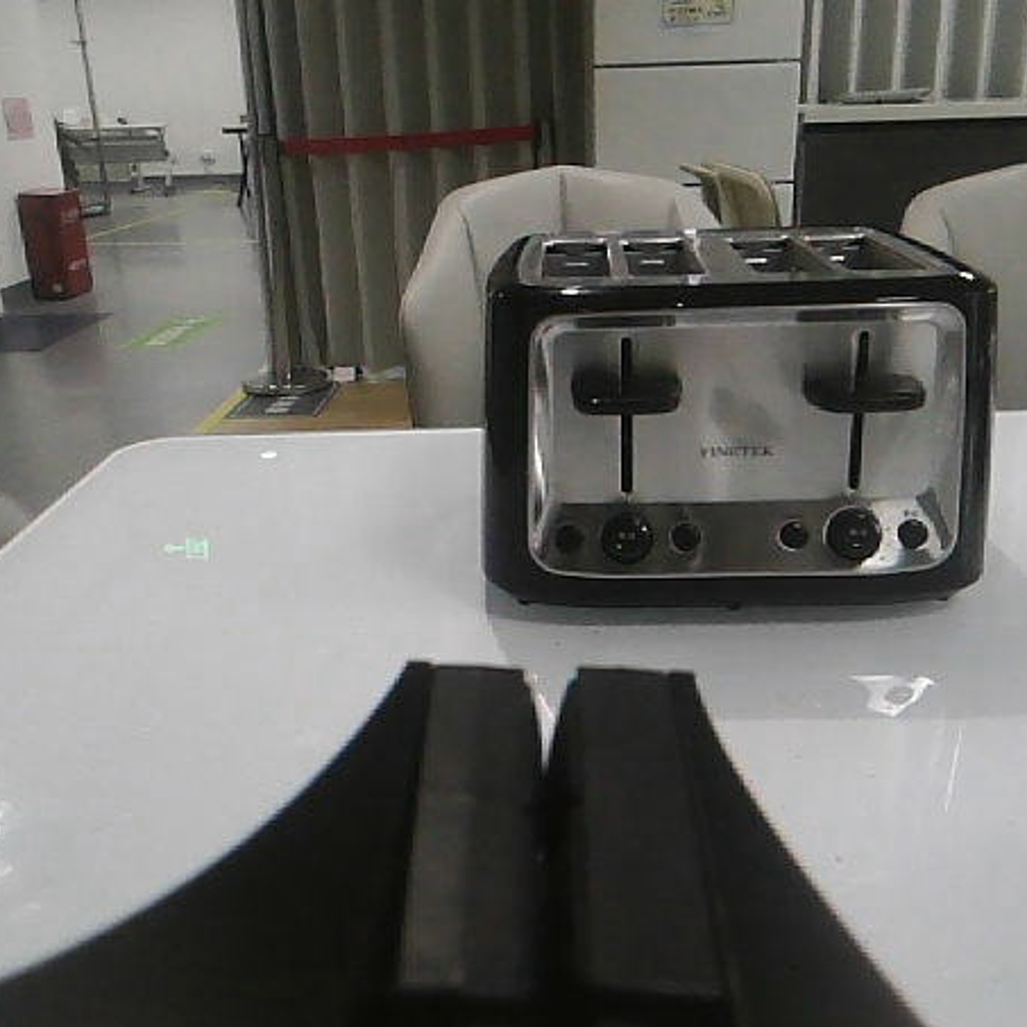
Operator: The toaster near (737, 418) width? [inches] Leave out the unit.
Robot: 9.9
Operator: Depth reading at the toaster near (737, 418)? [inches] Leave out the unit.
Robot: 21.9
